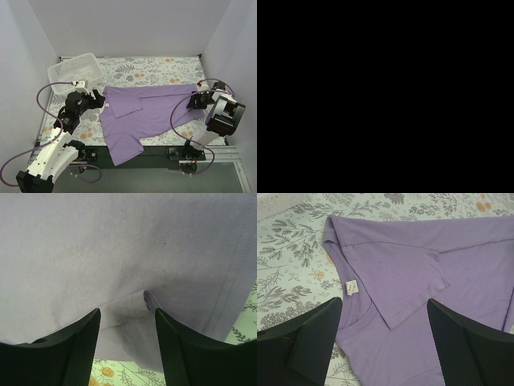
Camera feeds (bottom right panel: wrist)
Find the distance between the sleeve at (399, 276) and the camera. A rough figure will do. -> 38 centimeters
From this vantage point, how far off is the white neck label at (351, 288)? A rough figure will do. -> 33 centimeters
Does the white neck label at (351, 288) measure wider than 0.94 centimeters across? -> yes
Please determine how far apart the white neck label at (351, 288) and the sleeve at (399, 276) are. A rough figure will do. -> 11 centimeters
